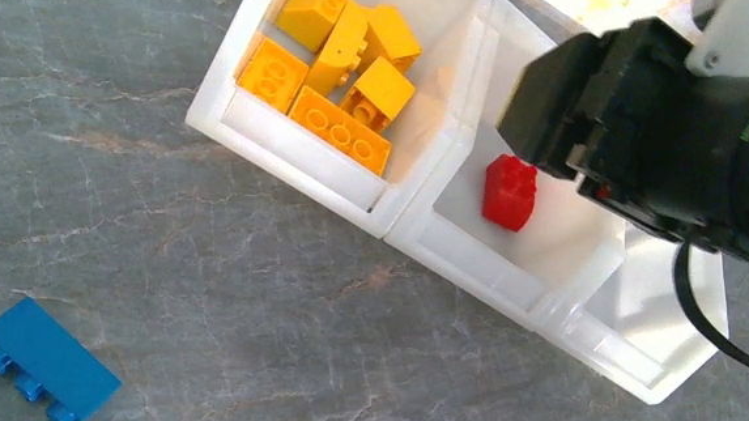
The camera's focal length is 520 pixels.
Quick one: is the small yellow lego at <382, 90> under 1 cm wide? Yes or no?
no

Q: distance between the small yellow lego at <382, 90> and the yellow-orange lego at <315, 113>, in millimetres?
48 mm

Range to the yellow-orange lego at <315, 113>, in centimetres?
29.8 cm

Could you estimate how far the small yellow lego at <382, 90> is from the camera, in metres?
0.316 m

